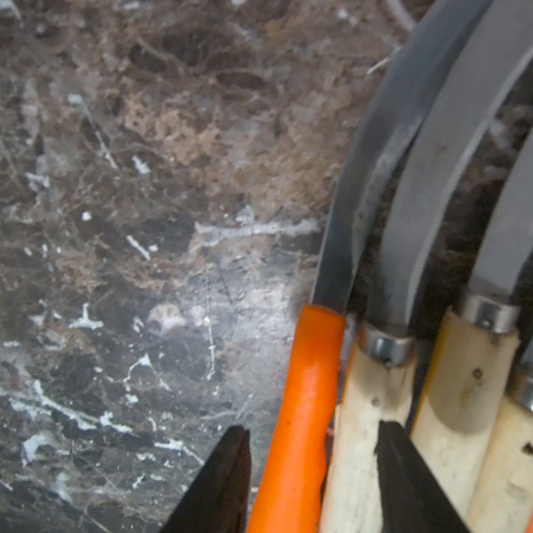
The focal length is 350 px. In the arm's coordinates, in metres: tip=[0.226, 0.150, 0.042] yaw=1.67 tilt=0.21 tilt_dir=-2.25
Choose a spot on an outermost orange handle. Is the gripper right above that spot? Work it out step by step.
Outermost orange handle: pixel (296, 420)
Where the gripper would land: (326, 383)
Error right in the picture: about -0.010 m
Error up in the picture: about -0.014 m
Picture right, in the arm's axes = (cos(yaw), sin(yaw)) = (cos(1.67), sin(1.67)) = (-0.099, 0.995)
Picture up, in the arm's axes = (-sin(yaw), cos(yaw)) = (-0.995, -0.099)
Move = error right * picture right + error up * picture up = -0.010 * (-0.099, 0.995) + (-0.014) * (-0.995, -0.099) = (0.015, -0.009) m
New position = tip + move = (0.226, 0.150) + (0.015, -0.009) = (0.241, 0.141) m
Length of the move = sqrt(0.015^2 + (-0.009)^2) = 0.017 m
Lined up (within 0.02 m)? 0.017 < 0.02, so yes
